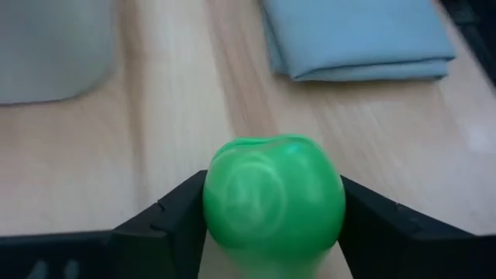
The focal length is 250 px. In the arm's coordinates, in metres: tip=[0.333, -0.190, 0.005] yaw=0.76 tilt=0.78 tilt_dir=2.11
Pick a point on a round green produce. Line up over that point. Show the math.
Round green produce: pixel (273, 203)
Spot straight below the gripper: (273, 185)
Error right in the image ~ -0.012 m
Error up in the image ~ -0.014 m
Image right, in the arm's axes = (cos(yaw), sin(yaw)) = (cos(0.76), sin(0.76)) = (0.725, 0.689)
Image up, in the arm's axes = (-sin(yaw), cos(yaw)) = (-0.689, 0.725)
Move = error right * image right + error up * image up = -0.012 * (0.725, 0.689) + (-0.014) * (-0.689, 0.725) = (0.001, -0.018) m
New position = tip + move = (0.333, -0.190) + (0.001, -0.018) = (0.334, -0.208) m
Distance to move = sqrt(0.001**2 + (-0.018)**2) = 0.018 m
Lined up to begin with (within 0.02 m)? 0.018 < 0.02, so yes
